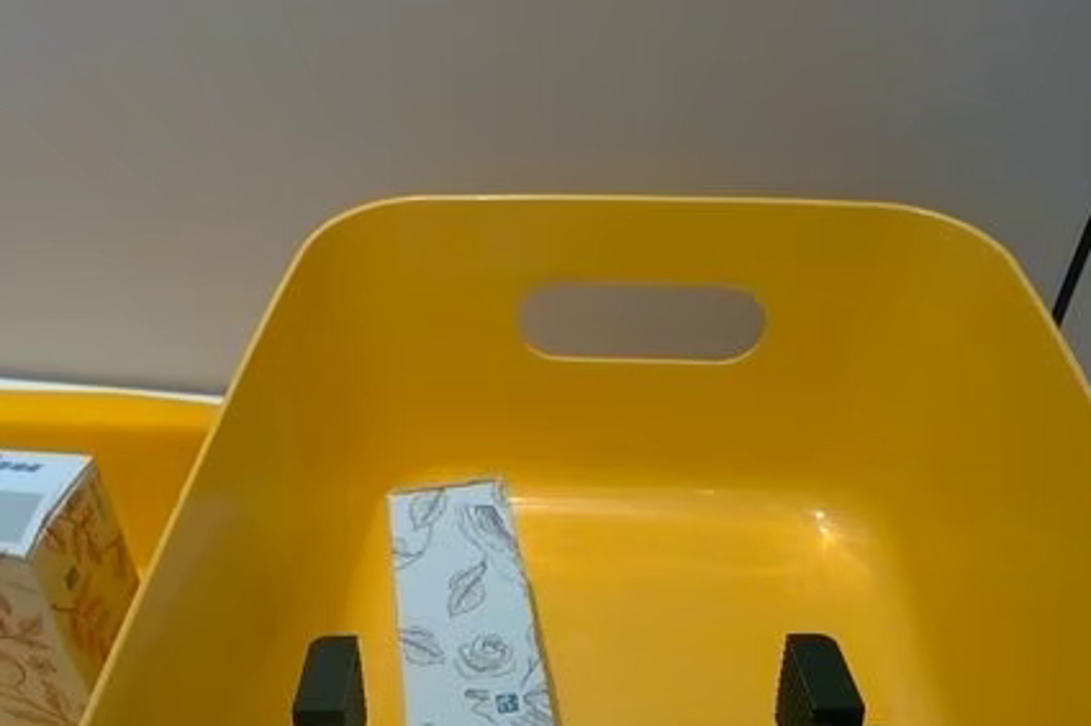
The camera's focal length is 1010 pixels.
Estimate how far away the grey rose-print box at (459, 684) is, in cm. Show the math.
Physical span ~ 3.4 cm
Edge pixels: (404, 693), (544, 672)
Span in the image = sqrt((544 - 404)**2 + (693 - 672)**2) = 142 px
Distance from the camera = focal length * physical span / span in the image = 1010 * 3.4 / 142 = 24.2 cm
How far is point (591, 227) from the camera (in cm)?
31.1
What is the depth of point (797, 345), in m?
0.332
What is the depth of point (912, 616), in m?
0.327
